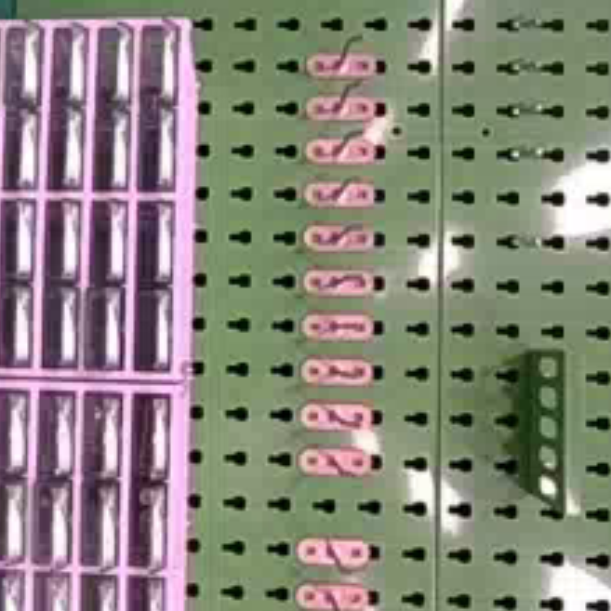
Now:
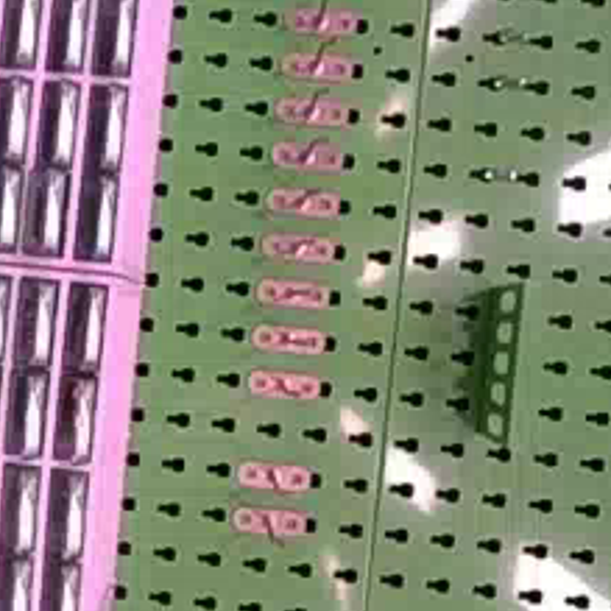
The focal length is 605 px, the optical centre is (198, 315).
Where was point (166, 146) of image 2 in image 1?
[201, 238]
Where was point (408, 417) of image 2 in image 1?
[460, 482]
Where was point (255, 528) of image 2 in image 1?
[319, 605]
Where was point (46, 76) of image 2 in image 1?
[93, 198]
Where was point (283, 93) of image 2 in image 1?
[310, 178]
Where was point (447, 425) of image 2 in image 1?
[499, 488]
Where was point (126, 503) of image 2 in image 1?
[191, 589]
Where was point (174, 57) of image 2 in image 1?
[202, 151]
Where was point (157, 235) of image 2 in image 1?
[200, 324]
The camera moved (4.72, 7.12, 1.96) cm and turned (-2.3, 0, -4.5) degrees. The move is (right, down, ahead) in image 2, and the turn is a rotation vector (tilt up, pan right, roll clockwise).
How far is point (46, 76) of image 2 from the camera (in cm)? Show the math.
Same point in image 1: (93, 198)
Lens distortion: small
Without the rotation = (93, 198) rotated by (2.3, 0, 4.5) degrees = (103, 165)
Shift in y = 165 − 76 = 89 px
Pixels from centre = 165 − 315 = -150 px
Depth = (focal length × move down − pixels from centre × move ahead) / shift = (605 × 7.12 − (-150) × 1.96) / 89 = (4307.6 − (-294)) / 89 = 4601.6 / 89 = 51.7 cm
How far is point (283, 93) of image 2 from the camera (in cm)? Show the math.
Same point in image 1: (310, 178)
Lens distortion: small
Without the rotation = (310, 178) rotated by (2.3, 0, 4.5) degrees = (323, 162)
Shift in y = 162 − 93 = 69 px
Pixels from centre = 162 − 315 = -153 px
Depth = (focal length × move down − pixels from centre × move ahead) / shift = (605 × 7.12 − (-153) × 1.96) / 69 = (4307.6 − (-299.88)) / 69 = 4607.48 / 69 = 66.8 cm
